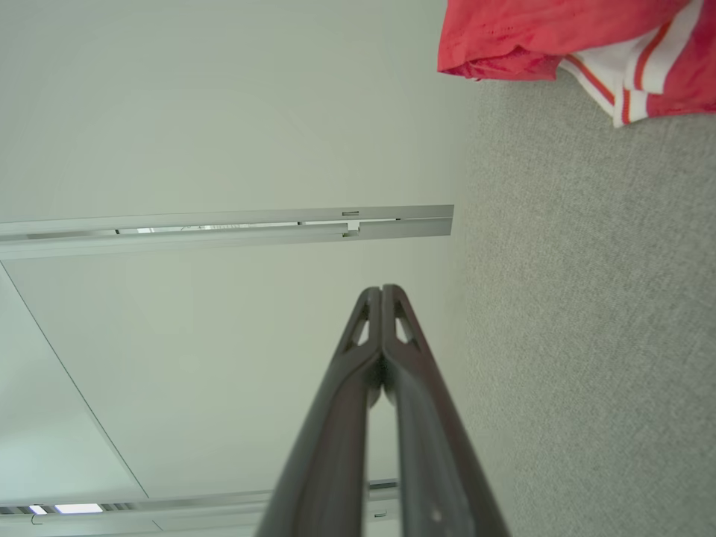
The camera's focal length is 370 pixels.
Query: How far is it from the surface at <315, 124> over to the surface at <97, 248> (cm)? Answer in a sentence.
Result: The distance of the surface at <315, 124> from the surface at <97, 248> is about 56.4 cm.
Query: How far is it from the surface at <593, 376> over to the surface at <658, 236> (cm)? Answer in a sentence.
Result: The distance of the surface at <593, 376> from the surface at <658, 236> is about 8.2 cm.
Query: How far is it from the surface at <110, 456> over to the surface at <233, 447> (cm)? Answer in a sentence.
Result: The distance of the surface at <110, 456> from the surface at <233, 447> is about 38.0 cm.
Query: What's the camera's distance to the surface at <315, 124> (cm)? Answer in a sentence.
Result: From the viewpoint of this photo, the surface at <315, 124> is 69.1 cm away.
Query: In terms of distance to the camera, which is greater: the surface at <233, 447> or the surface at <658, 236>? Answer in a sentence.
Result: Of the two, the surface at <233, 447> and the surface at <658, 236>, the farther is the surface at <233, 447>.
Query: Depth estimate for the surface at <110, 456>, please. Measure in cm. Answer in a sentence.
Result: By my estimate, the surface at <110, 456> is 116.1 cm from the camera.
